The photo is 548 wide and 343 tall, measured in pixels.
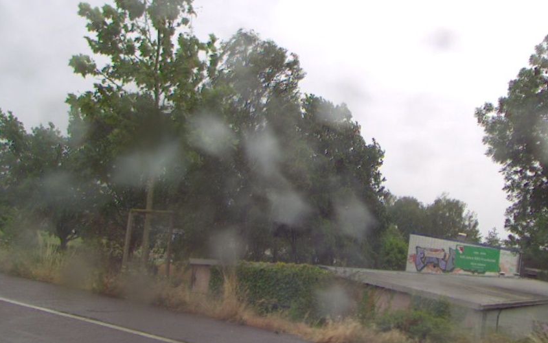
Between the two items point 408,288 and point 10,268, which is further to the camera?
point 408,288

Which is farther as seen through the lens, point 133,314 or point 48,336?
point 133,314

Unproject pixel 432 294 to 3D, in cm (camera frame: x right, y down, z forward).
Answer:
(503, 374, 1981)

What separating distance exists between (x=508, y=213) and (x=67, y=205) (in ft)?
111

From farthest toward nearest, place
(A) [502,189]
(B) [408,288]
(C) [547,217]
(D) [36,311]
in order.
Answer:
(A) [502,189] > (C) [547,217] > (B) [408,288] > (D) [36,311]

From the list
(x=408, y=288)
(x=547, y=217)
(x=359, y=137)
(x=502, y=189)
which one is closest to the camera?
(x=408, y=288)

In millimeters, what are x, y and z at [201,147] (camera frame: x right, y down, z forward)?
(-1412, -435, 12790)

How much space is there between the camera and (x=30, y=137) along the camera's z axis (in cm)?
5672

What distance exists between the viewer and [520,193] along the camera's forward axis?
31008 millimetres

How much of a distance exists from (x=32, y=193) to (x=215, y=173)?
16848 millimetres

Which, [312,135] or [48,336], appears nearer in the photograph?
[48,336]

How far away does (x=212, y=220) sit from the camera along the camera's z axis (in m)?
41.5

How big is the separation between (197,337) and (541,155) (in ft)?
81.0

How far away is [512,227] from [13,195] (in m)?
42.7

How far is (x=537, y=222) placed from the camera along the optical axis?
1112 inches

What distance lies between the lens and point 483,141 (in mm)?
32507

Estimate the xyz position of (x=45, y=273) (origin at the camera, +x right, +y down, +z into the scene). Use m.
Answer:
(-4.43, 1.92, 12.51)

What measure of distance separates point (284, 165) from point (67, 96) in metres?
34.8

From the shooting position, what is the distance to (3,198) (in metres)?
55.6

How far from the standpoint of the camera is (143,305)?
10.8m

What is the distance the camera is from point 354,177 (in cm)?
5804

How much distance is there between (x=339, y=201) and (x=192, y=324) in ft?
150

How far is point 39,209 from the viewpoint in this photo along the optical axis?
50.3 metres
